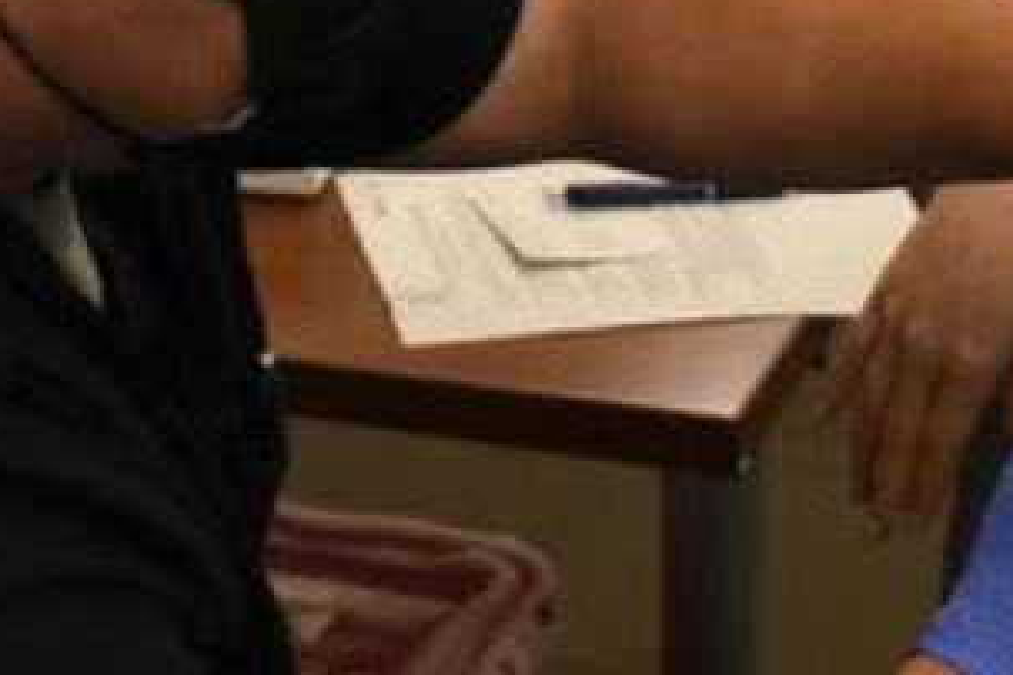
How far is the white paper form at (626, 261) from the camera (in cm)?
168.9
